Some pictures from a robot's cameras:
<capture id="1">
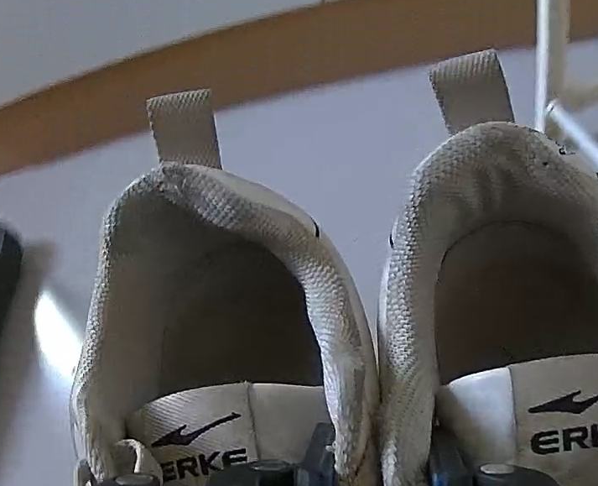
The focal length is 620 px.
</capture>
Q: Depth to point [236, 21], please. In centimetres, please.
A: 60.9 cm
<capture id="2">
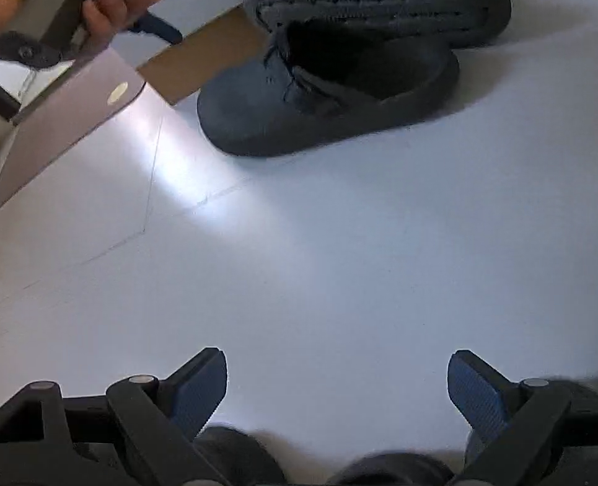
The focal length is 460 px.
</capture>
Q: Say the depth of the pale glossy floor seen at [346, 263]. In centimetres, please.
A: 37.5 cm
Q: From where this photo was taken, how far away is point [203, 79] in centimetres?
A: 62.3 cm
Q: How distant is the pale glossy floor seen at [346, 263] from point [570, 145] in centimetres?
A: 21.1 cm
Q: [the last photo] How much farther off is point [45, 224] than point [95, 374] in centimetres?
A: 24.6 cm
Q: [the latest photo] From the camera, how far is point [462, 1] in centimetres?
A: 36.9 cm
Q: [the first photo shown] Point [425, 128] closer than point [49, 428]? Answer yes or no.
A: No
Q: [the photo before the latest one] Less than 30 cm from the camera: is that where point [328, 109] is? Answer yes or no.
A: No
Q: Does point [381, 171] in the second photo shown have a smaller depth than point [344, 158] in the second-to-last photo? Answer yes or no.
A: Yes
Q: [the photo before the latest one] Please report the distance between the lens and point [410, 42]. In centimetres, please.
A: 61.8 cm
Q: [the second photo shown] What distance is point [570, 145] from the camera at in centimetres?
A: 31.9 cm
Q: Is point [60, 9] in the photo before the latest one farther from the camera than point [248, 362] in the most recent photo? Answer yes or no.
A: Yes
